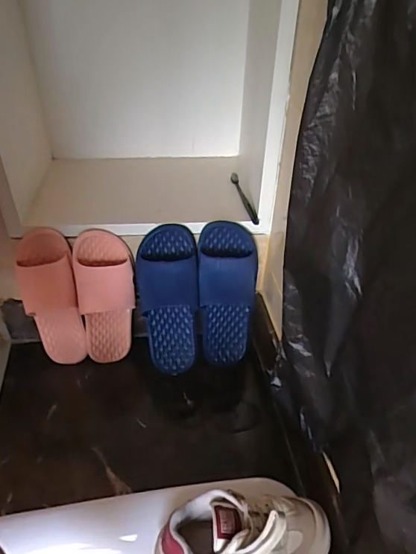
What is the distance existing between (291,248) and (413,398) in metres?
0.202

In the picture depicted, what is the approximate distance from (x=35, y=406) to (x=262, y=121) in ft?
2.118

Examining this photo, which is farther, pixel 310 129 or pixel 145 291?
pixel 145 291

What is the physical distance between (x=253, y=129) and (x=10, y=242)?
487 mm

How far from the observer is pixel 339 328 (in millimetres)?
424

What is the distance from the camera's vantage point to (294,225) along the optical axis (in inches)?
16.96

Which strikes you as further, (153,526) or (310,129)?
(153,526)

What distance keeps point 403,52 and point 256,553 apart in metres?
0.464

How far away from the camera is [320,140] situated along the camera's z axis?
0.373 m

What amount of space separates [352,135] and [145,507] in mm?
502

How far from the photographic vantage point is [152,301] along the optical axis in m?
0.756

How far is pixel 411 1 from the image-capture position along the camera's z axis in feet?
0.902

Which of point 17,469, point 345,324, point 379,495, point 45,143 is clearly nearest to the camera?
point 379,495

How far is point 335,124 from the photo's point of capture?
14.25 inches

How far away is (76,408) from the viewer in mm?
761

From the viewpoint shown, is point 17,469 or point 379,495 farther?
point 17,469

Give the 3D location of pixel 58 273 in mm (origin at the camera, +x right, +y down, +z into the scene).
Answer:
(-255, -6, 749)

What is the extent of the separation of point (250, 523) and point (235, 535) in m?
0.031

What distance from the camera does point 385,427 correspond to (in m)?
0.313

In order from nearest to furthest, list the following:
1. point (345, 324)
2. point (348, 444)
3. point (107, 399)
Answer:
point (345, 324)
point (348, 444)
point (107, 399)

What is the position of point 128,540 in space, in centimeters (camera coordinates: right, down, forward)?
(-10.1, 33.4, 55.6)

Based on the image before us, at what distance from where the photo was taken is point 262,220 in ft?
2.461

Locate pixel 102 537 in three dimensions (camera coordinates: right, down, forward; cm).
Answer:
(-13.3, 32.9, 55.3)
